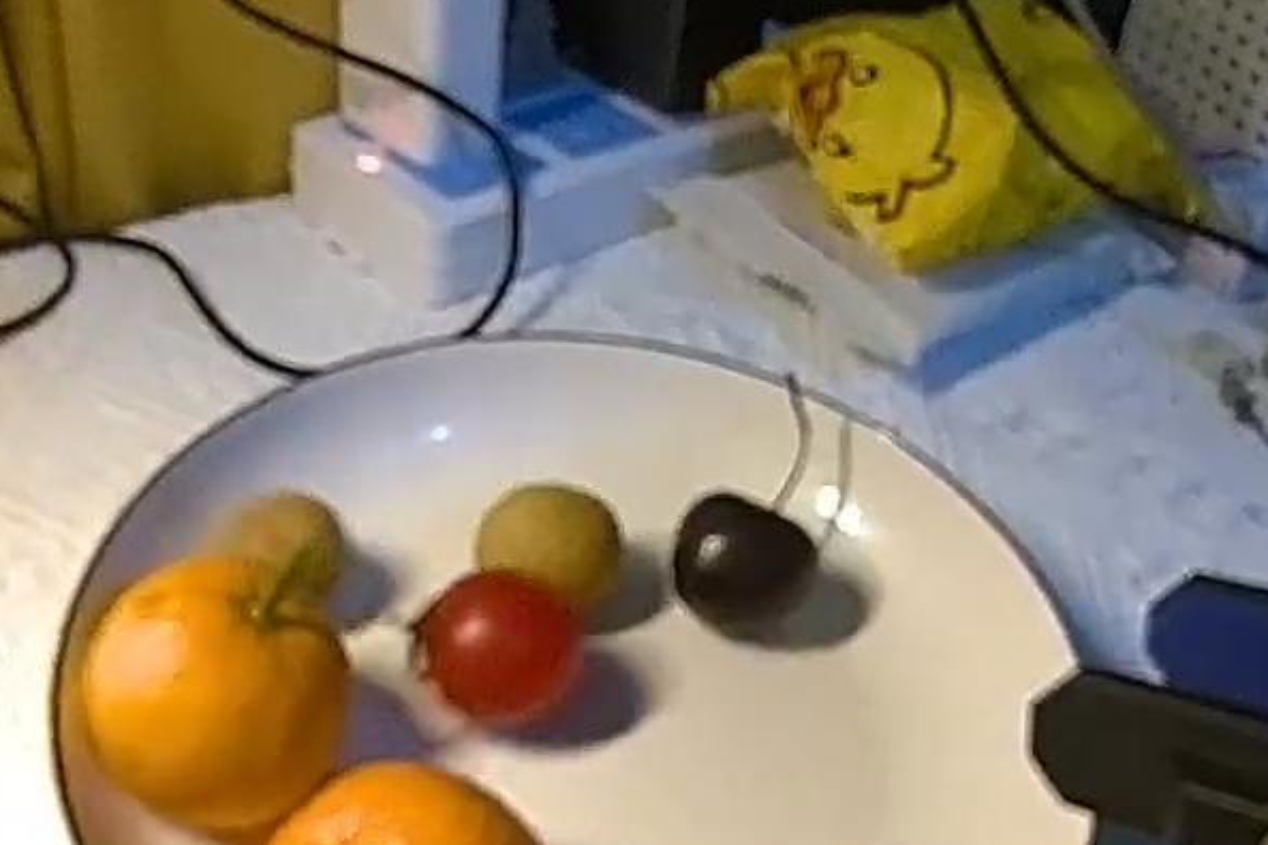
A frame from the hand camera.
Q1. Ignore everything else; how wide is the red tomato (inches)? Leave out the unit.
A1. 1.0

